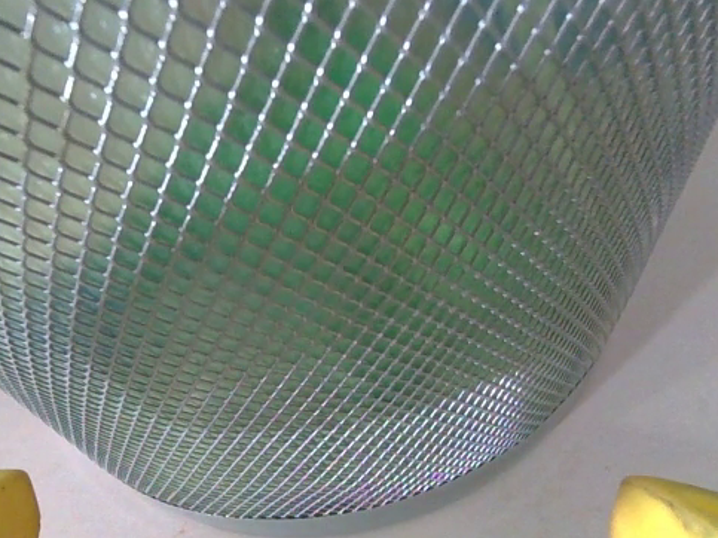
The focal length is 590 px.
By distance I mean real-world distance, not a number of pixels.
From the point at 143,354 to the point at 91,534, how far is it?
0.12 m

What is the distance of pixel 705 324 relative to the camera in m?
0.19

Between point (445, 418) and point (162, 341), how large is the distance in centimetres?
6.2

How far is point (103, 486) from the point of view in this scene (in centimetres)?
17.9

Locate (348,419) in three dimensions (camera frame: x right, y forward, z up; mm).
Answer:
(-2, 108, -28)

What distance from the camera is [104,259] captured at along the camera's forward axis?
2.82 inches

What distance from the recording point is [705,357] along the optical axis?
0.610 feet

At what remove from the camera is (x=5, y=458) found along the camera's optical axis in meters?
0.19

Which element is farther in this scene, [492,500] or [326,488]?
[492,500]

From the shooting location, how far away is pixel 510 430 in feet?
0.47

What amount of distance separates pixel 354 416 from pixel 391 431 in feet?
0.04

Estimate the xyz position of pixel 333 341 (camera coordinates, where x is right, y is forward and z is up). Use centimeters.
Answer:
(-0.4, 8.9, -1.1)

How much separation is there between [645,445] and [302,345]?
5.00 inches

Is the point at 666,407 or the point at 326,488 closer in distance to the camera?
the point at 326,488

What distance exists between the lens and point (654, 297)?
0.664ft

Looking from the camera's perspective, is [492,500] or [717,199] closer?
[492,500]

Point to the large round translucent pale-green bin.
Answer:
[290,235]

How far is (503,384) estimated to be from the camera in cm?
12.1
